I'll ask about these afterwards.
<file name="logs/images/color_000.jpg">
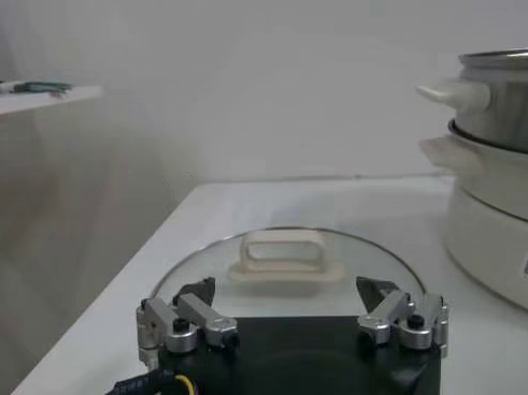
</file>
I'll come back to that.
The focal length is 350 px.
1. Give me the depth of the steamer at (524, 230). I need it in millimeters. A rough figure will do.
288
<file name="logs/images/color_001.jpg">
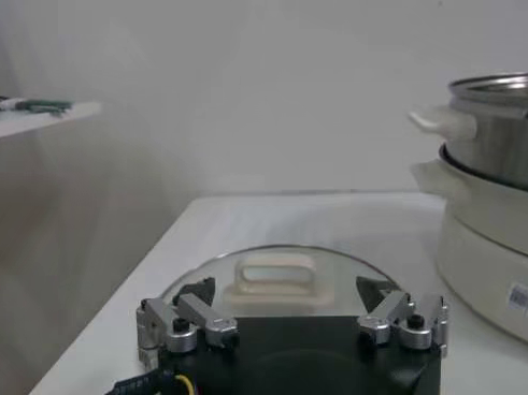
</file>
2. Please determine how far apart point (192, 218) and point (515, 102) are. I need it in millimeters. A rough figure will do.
498
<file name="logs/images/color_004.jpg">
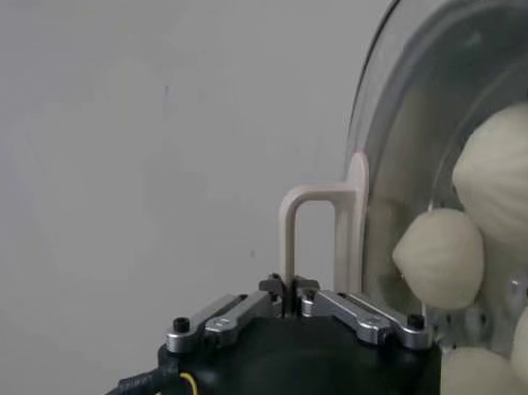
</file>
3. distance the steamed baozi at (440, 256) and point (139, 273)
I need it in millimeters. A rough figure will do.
418
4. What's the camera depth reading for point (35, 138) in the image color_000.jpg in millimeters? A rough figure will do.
733
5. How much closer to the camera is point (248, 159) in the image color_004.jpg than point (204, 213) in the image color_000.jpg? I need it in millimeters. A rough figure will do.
90
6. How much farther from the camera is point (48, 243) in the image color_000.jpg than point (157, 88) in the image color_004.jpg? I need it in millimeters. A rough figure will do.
331
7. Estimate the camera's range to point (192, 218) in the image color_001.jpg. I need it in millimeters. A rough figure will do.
631
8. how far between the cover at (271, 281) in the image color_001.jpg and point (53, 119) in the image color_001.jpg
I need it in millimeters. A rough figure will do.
375
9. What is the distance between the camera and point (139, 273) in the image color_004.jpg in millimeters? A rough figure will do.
520
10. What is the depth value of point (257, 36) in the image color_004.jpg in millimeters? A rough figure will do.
477
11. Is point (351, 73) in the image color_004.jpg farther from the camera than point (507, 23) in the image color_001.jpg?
no
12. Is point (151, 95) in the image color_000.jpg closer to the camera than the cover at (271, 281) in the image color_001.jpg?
no
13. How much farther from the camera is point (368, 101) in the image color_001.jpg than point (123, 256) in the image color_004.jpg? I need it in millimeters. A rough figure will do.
109
